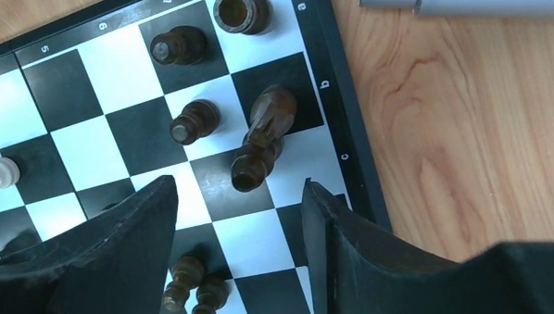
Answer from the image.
The depth of the dark rook near <241, 10> is 12.7 centimetres.
In this photo, of the point at <32, 81> and the dark pawn near <178, 45>, the more distant one is the point at <32, 81>.
The depth of the point at <161, 159> exceeds that of the point at <97, 253> by 10.4 centimetres.
The point at <379, 151> lies at roughly 18.4 centimetres from the camera.
